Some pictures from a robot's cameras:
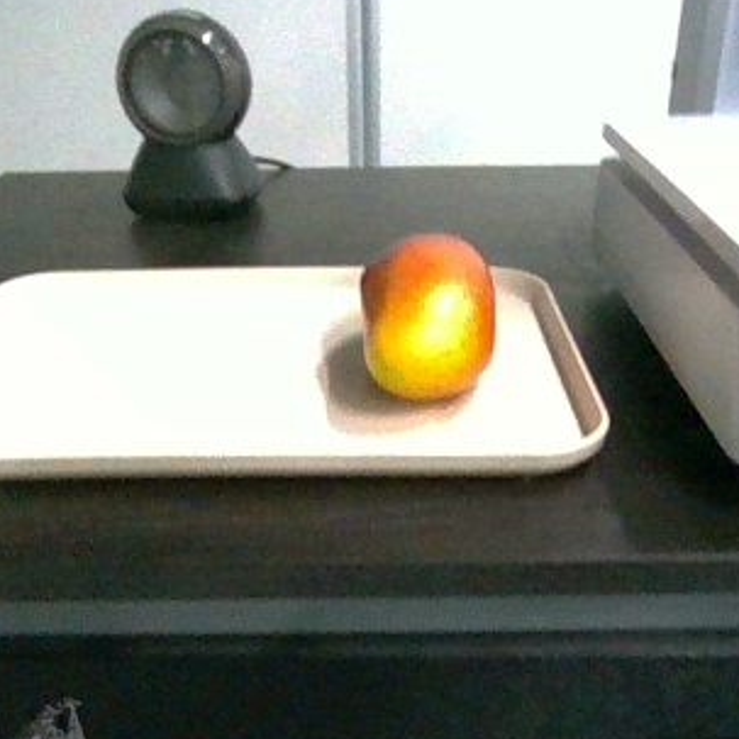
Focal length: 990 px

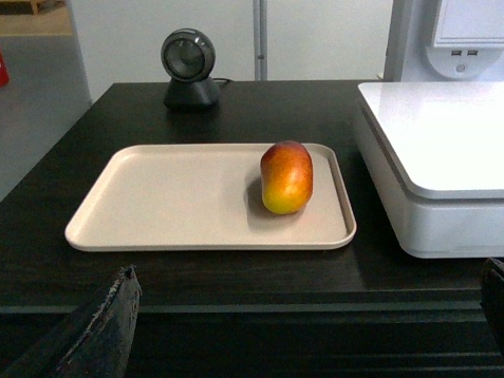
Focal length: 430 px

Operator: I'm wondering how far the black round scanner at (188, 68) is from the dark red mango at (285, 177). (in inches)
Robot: 14.5
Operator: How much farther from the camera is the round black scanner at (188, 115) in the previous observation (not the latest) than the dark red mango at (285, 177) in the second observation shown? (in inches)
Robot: 9.1
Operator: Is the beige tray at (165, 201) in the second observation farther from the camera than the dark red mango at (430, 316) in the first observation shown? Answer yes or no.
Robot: Yes
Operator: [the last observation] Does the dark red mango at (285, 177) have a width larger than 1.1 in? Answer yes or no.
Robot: Yes
